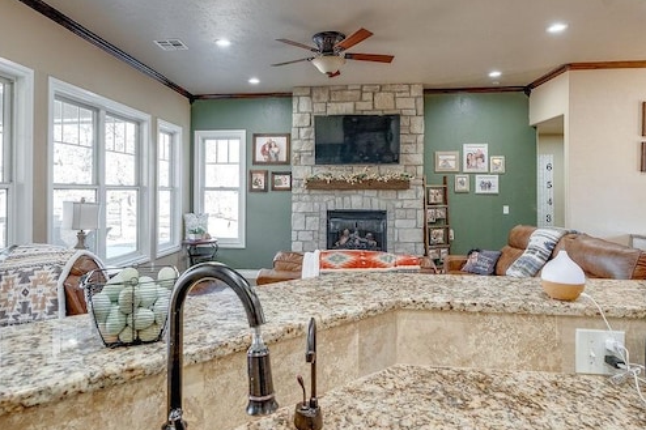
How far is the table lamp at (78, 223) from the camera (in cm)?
354.3
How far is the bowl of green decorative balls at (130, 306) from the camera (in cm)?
86.9
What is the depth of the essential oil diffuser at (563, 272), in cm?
119.1
